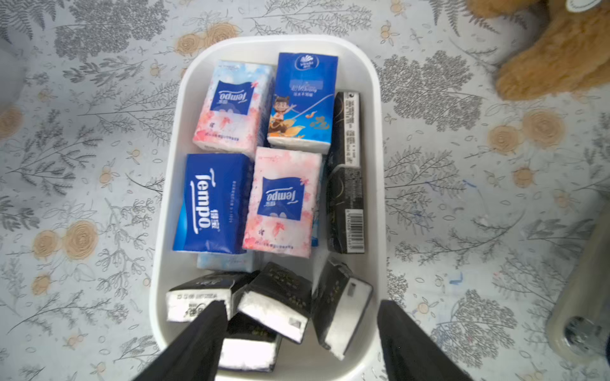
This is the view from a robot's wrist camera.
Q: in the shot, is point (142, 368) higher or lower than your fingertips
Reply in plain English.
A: Point (142, 368) is lower in the shot.
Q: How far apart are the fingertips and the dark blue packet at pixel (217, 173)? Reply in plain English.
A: Estimated at 11.4 centimetres.
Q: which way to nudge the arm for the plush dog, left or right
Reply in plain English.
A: Hmm, right.
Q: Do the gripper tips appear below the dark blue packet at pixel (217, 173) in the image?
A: Yes.
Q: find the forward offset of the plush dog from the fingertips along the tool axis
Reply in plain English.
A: Estimated 15.4 centimetres.
